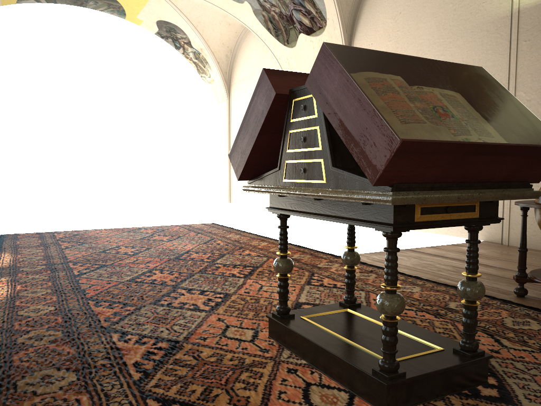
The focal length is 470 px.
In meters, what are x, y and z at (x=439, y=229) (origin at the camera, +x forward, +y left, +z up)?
(9.75, -3.52, -0.36)

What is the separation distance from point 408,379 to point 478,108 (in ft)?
4.92

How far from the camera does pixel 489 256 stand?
718 centimetres

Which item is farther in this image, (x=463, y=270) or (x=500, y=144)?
(x=463, y=270)

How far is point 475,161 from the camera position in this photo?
7.57 feet

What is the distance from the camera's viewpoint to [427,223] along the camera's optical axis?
244 cm

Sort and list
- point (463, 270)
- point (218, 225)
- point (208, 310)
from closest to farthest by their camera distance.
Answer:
point (208, 310), point (463, 270), point (218, 225)

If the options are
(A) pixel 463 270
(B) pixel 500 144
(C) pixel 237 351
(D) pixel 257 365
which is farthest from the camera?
(A) pixel 463 270

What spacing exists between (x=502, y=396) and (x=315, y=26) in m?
11.5

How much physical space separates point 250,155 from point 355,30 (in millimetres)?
9845

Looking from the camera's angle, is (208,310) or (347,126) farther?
(208,310)

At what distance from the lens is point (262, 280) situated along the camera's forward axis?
5464mm

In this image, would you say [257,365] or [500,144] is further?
[257,365]

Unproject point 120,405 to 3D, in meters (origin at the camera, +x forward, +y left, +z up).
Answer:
(2.55, 0.82, -1.05)

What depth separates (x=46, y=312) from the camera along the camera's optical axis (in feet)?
13.9

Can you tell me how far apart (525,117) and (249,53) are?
15745 mm

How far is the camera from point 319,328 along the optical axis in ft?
10.8

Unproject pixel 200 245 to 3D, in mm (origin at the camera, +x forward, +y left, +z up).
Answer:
(8132, 1215, -567)

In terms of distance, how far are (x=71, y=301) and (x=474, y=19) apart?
846cm

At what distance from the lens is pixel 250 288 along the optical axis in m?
5.12

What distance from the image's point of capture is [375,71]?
2.41 meters

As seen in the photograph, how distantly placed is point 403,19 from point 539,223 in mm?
7198

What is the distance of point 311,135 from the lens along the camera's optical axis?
109 inches
